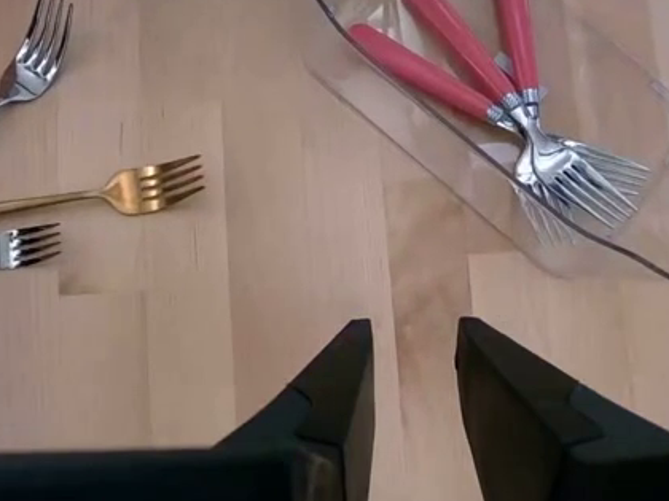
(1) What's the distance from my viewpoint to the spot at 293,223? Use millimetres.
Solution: 305 mm
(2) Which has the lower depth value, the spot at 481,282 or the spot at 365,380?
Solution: the spot at 365,380
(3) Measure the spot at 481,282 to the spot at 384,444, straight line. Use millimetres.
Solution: 110 mm
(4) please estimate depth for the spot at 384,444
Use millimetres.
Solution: 288 mm
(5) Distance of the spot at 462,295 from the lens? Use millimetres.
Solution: 303 mm
